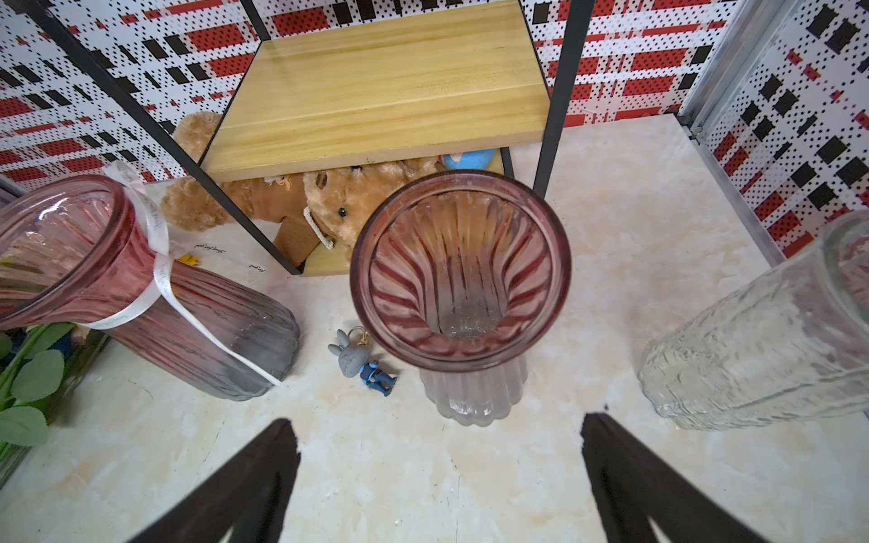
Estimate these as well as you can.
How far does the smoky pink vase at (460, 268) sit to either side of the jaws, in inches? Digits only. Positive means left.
-0.5
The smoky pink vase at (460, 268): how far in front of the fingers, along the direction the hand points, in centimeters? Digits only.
10.8
